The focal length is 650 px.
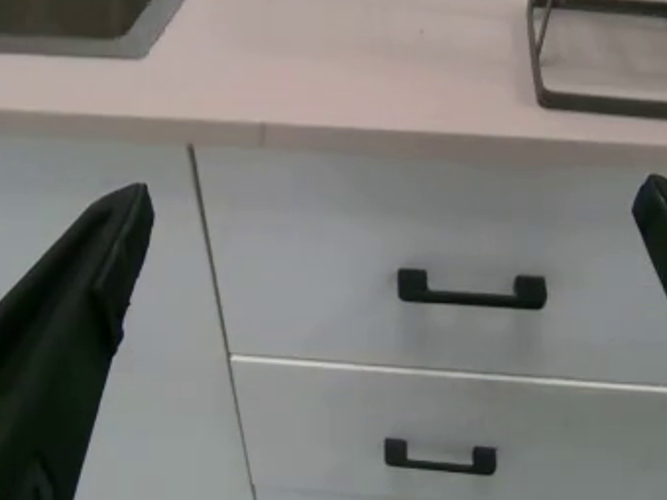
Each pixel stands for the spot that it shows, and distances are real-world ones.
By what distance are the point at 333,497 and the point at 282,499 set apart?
0.053 meters

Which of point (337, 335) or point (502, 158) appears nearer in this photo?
point (502, 158)

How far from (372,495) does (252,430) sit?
0.155m

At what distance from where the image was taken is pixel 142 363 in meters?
0.511

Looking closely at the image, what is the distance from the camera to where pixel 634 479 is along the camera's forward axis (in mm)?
582

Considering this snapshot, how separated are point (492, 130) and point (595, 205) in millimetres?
93

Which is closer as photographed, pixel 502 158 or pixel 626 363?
pixel 502 158

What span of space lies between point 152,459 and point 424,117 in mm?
448

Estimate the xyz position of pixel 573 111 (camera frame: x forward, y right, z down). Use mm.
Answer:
(342, 130, -75)

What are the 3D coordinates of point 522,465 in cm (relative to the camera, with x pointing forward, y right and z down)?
(57.8, 17.1, 19.5)

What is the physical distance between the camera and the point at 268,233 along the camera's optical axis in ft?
1.328

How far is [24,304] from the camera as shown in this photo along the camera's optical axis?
93 millimetres

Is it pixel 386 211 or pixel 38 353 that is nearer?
pixel 38 353

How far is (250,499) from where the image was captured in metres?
0.660

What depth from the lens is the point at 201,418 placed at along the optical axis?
0.560 metres

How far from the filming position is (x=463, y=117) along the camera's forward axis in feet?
1.092

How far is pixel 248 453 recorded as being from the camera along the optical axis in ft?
1.957
